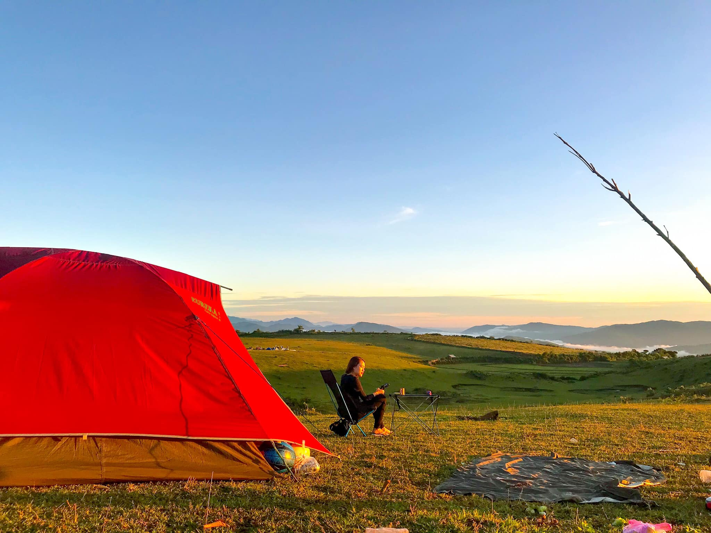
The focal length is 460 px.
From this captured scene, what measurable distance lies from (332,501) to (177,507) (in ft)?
5.73

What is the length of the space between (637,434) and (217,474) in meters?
9.08

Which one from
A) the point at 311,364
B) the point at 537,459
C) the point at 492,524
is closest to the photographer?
the point at 492,524

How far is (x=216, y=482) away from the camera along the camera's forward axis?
6016 millimetres

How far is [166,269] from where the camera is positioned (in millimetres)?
7262

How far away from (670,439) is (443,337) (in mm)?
64491

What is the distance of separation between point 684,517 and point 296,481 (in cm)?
452

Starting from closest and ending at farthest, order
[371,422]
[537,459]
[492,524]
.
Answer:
[492,524]
[537,459]
[371,422]

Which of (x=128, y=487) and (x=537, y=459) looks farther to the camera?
(x=537, y=459)

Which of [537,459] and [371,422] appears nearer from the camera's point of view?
[537,459]

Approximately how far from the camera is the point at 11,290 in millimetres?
6039

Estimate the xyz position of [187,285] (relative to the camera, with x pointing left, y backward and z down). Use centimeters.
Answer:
(277, -752, 32)

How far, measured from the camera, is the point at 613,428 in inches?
438

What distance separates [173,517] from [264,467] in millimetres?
1645

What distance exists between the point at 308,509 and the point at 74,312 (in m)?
4.00

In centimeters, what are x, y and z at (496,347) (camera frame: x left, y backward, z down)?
(-2003, -6500, 1148)

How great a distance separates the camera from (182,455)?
6238 millimetres

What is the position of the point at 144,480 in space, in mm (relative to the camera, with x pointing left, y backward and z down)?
(2778, -6027, 2828)

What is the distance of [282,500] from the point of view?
17.7 feet

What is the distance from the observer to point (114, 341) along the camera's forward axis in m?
6.11

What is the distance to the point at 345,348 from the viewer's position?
45.8m

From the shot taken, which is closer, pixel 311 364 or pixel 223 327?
pixel 223 327

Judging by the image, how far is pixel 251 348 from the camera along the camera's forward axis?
3509 centimetres
